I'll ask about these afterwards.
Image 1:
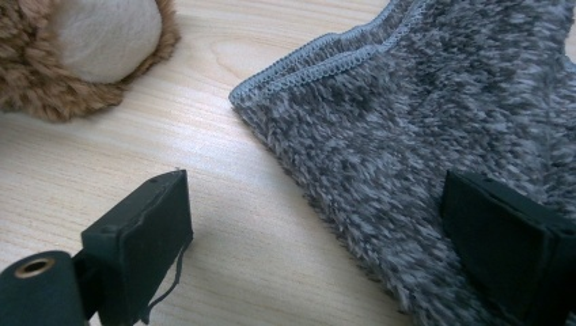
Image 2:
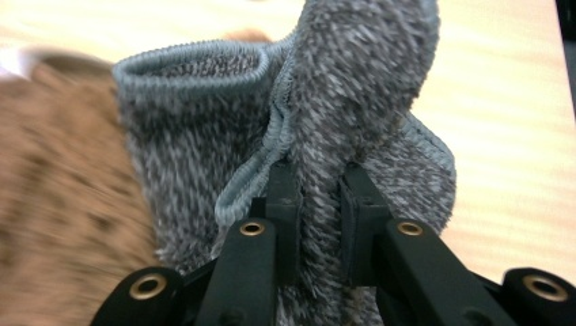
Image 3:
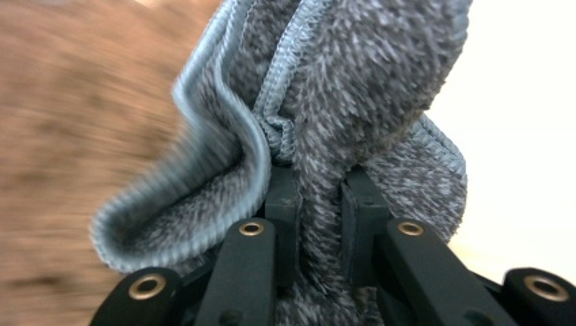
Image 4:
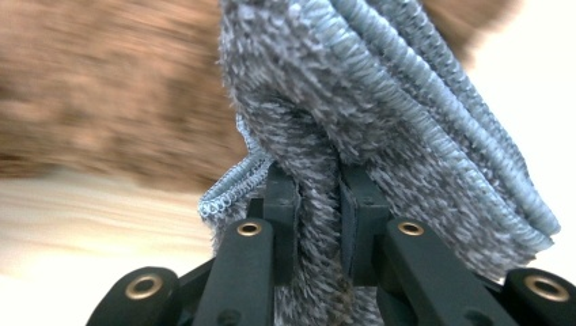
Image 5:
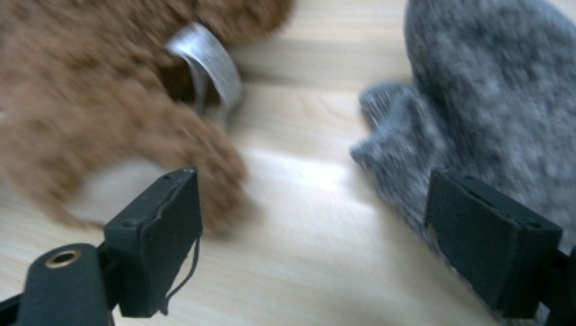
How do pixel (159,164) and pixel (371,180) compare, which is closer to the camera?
pixel (159,164)
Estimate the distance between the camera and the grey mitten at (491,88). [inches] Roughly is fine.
5
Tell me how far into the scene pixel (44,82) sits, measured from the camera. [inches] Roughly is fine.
6
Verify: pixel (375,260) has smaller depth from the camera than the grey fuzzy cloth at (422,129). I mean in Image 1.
Yes.
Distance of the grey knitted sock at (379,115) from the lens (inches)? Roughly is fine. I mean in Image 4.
3
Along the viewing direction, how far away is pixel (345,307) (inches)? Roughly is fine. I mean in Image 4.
3
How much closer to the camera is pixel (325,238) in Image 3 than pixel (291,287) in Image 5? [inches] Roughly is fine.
2
